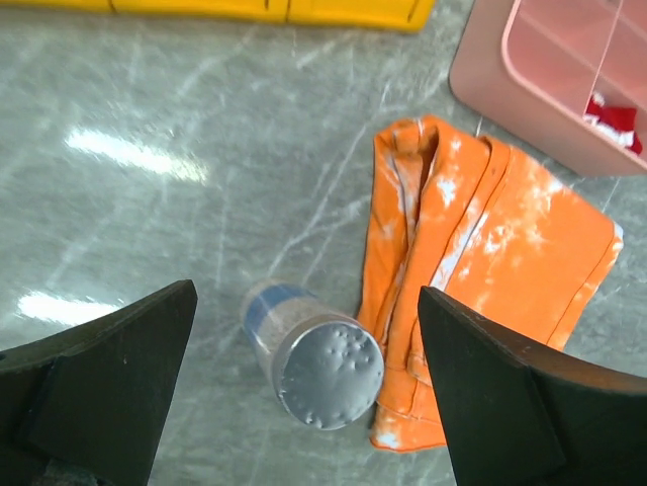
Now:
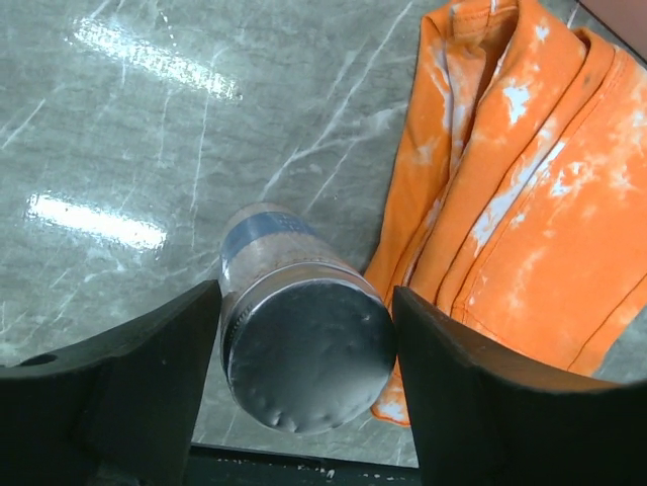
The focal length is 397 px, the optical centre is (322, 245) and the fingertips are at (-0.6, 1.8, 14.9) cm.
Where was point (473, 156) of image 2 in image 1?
[423, 230]
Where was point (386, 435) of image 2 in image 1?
[387, 468]
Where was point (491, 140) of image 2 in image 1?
[434, 218]
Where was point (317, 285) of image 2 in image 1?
[331, 326]
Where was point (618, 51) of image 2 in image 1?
[512, 149]
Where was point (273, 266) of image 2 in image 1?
[299, 323]
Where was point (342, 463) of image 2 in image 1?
out of view
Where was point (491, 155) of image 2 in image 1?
[436, 228]
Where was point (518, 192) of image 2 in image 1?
[460, 253]
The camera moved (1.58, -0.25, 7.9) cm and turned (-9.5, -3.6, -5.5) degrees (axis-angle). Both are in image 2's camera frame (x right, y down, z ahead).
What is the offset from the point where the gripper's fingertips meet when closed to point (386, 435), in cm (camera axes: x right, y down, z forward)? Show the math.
In image 1: (387, 468)
Lens distortion: small
With the camera's turn undone = (387, 468) rotated by (9.5, 3.6, 5.5) degrees = (390, 396)
Disparity in y = 396 - 435 = -39 px
Pixels from centre = 396 - 245 = 151 px
Depth = (focal length × move down - pixels from centre × move ahead) / disparity = (397 × (-0.25) - 151 × 7.9) / (-39) = (-99.25 - 1192.9) / (-39) = -1292.15 / (-39) = 33.1 cm
Right of the camera ≈ 5.4 cm
Down from the camera ≈ 16.0 cm
From the fingertips = (right, down, depth) - fingertips = (5.4, 16.0, 33.1) - (-0.6, 1.8, 14.9) = (6.0, 14.2, 18.2) cm
Would closing now pinch that exact spot? no
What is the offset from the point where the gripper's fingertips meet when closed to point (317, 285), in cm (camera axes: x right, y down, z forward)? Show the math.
In image 1: (331, 326)
Lens distortion: small
With the camera's turn undone = (331, 326) rotated by (9.5, 3.6, 5.5) degrees = (351, 261)
Disparity in x = 351 - 317 = 34 px
Pixels from centre = 351 - 322 = 29 px
Depth = (focal length × move right - pixels from centre × move ahead) / disparity = (397 × 1.58 - 29 × 7.9) / 34 = (627.26 - 229.1) / 34 = 398.16 / 34 = 11.7 cm
Right of the camera = (x - centre x) × depth / focal length = (317 - 322) × 11.7 / 397 = -0.1 cm
Down from the camera = (y - centre y) × depth / focal length = (285 - 245) × 11.7 / 397 = 1.2 cm
From the fingertips = (right, down, depth) - fingertips = (-0.1, 1.2, 11.7) - (-0.6, 1.8, 14.9) = (0.5, -0.6, -3.2) cm
Would closing now pinch that exact spot? no
